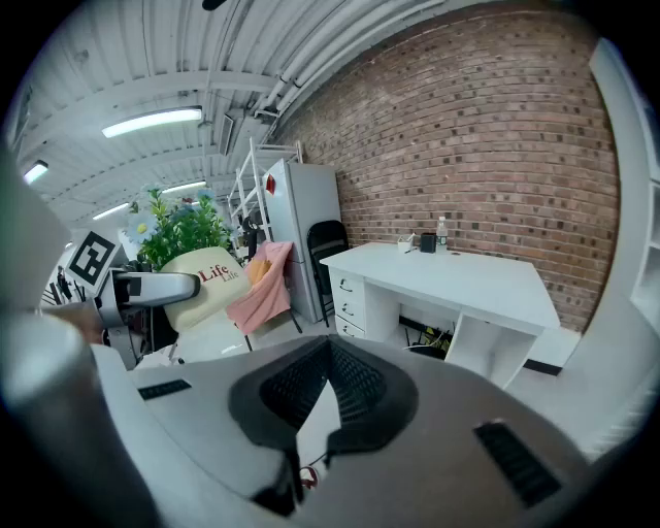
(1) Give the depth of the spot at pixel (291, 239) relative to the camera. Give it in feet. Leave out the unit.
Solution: 4.2
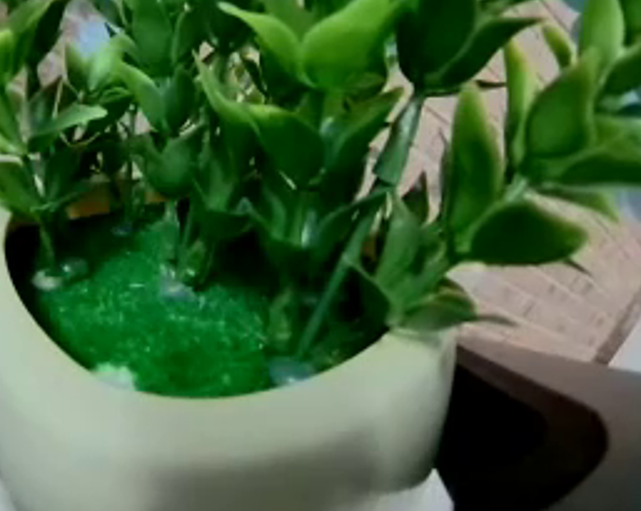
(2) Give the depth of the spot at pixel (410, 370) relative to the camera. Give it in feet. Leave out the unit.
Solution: 0.3
